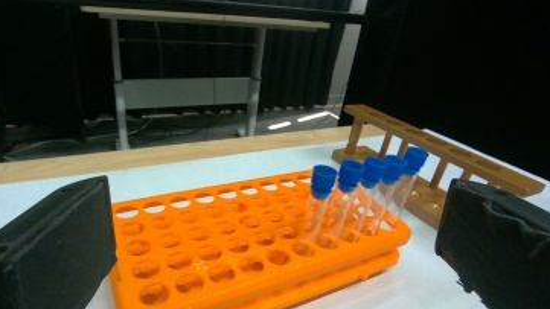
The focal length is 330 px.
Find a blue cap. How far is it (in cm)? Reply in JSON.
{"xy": [323, 177], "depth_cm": 22.1}
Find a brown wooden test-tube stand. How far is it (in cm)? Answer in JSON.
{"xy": [425, 200], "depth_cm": 40.2}
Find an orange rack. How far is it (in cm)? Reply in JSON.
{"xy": [218, 267], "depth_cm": 22.7}
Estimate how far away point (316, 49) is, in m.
2.548
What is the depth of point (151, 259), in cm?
22.7
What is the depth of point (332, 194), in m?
0.233
